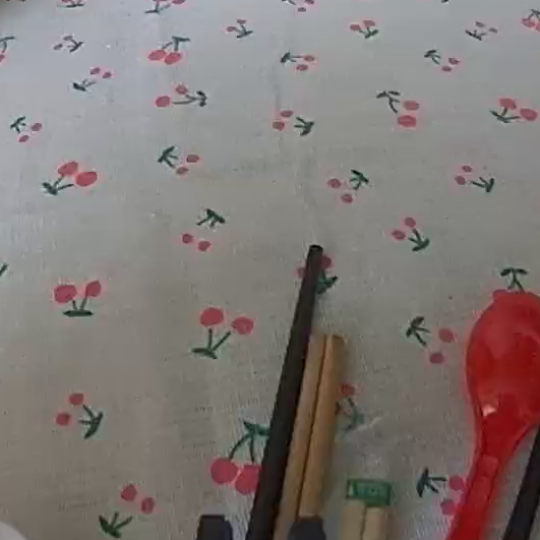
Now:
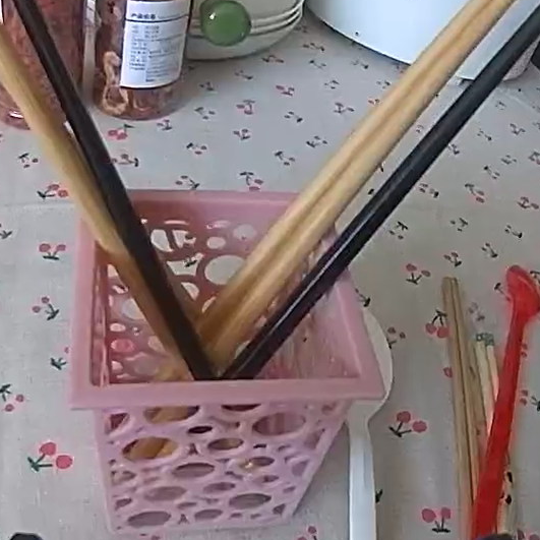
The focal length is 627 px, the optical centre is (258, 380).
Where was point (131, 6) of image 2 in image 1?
out of view
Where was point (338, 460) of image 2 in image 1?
out of view
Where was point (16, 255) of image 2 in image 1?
out of view
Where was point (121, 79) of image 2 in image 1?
out of view
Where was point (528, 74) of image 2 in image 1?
out of view
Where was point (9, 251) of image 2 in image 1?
out of view
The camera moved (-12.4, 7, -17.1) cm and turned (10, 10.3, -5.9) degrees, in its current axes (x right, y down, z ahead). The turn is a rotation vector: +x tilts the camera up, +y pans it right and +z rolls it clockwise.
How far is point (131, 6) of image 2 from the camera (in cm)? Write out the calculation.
Same point in image 1: out of view, so can't triangulate
Estimated depth ≈ 29.2 cm
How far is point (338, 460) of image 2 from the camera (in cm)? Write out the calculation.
Same point in image 1: out of view, so can't triangulate
Estimated depth ≈ 25.6 cm
